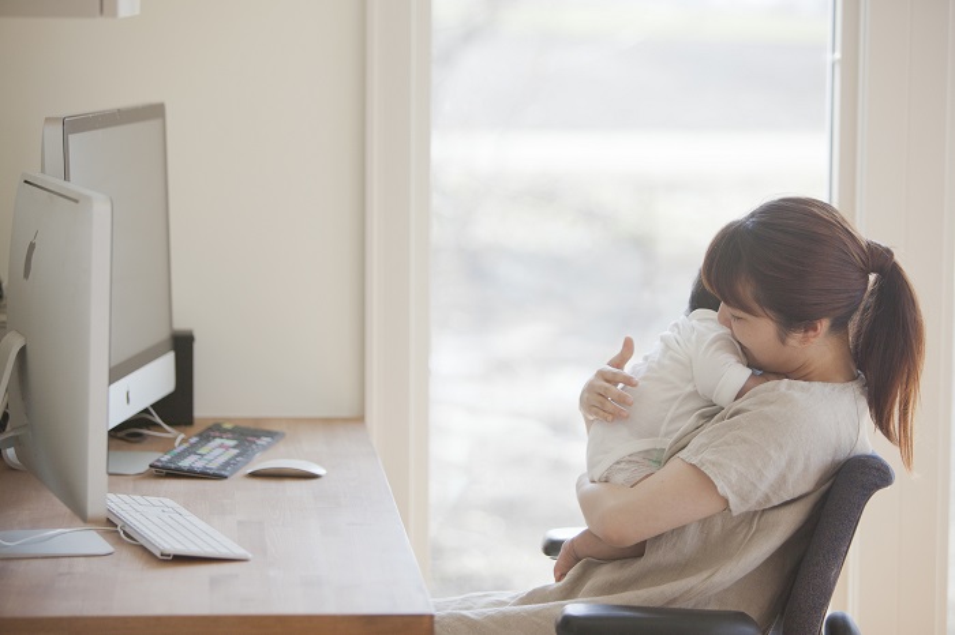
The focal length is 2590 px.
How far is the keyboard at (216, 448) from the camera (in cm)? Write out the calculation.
Opposite edges: (149, 466), (283, 434)
True size ≈ 19.8 cm
Size in pixels = √((283 − 149)² + (466 − 434)²) = 138 px
Depth = focal length × true size ÷ size in pixels = 2590 × 19.8 ÷ 138 = 371.6 cm
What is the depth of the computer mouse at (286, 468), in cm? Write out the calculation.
Opposite edges: (247, 469), (327, 471)
True size ≈ 11.2 cm
Size in pixels = √((327 − 247)² + (471 − 469)²) = 80 px
Depth = focal length × true size ÷ size in pixels = 2590 × 11.2 ÷ 80 = 362.6 cm
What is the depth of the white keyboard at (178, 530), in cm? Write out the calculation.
Opposite edges: (107, 495), (249, 559)
True size ≈ 20.0 cm
Size in pixels = √((249 − 107)² + (559 − 495)²) = 156 px
Depth = focal length × true size ÷ size in pixels = 2590 × 20.0 ÷ 156 = 332.1 cm
